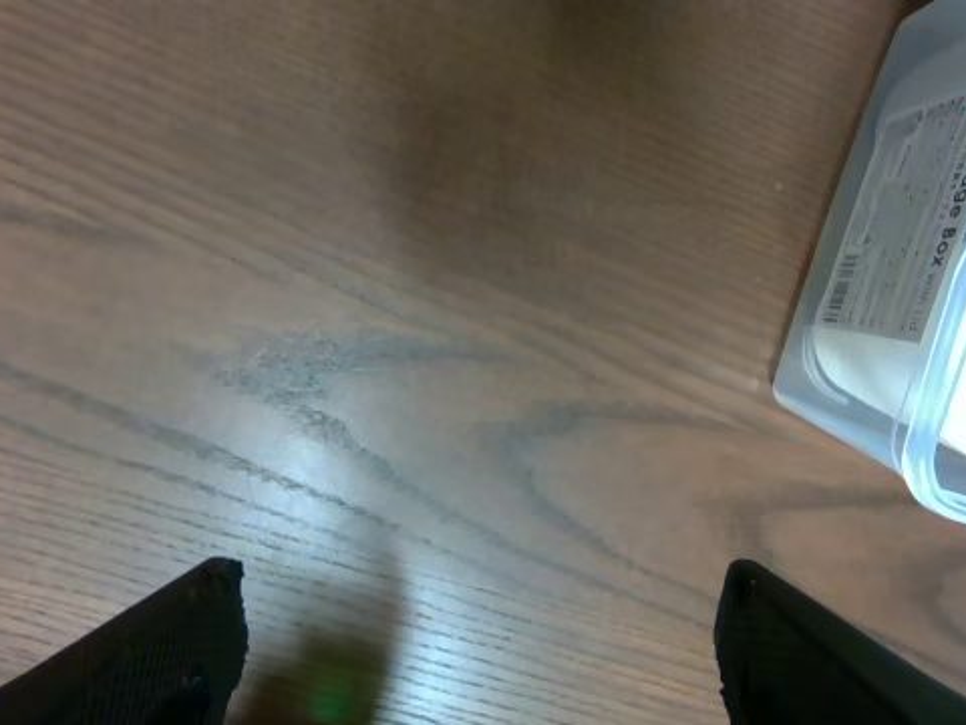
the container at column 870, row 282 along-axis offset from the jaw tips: 13.5 cm
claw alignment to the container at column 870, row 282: 13.0 cm to the right, 0.3 cm up
